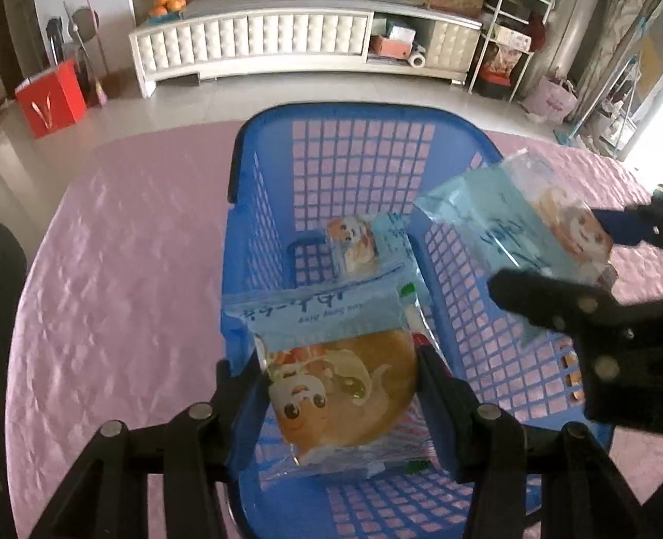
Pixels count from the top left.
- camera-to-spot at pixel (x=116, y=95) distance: 128.6 cm
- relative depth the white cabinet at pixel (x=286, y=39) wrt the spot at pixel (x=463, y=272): 93.1 cm
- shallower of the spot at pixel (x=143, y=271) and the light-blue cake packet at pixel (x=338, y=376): The light-blue cake packet at pixel (x=338, y=376)
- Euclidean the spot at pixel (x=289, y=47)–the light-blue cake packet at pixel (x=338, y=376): 156.2 cm
